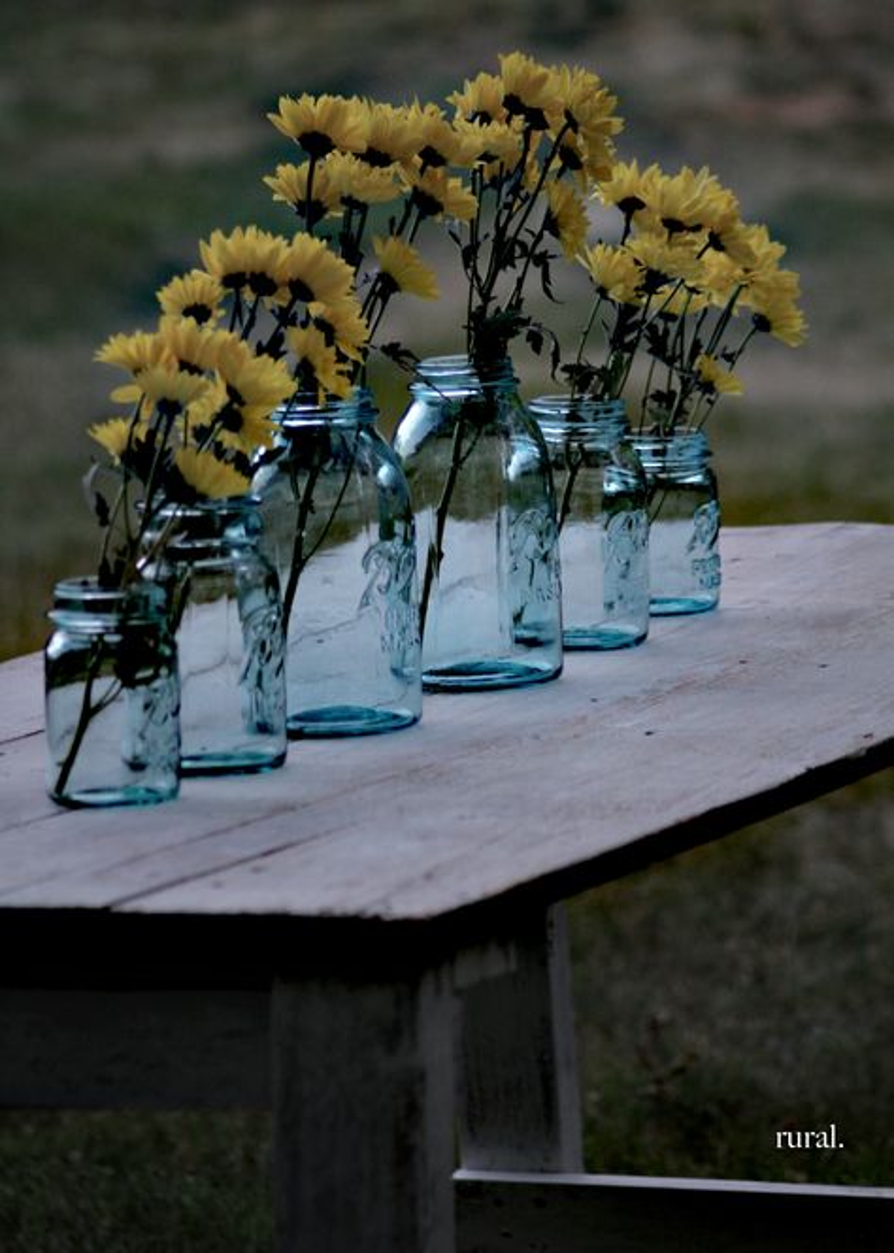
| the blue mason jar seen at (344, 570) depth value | 2.36 m. |
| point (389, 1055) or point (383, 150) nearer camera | Point (389, 1055). |
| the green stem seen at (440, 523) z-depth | 2.48 m. |
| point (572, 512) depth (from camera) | 2.64 m. |
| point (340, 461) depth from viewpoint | 2.36 m. |
